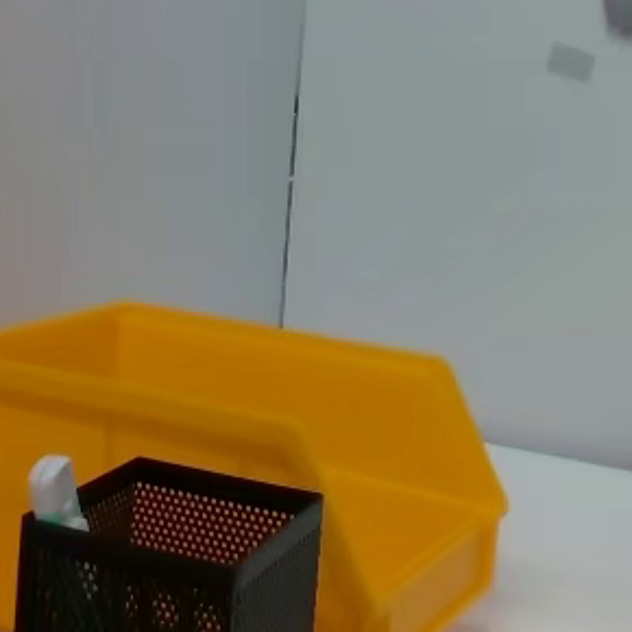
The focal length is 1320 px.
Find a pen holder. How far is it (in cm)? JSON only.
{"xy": [188, 578], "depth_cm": 37.9}
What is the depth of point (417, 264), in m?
0.932
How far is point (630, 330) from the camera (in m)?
0.879
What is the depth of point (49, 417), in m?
0.538
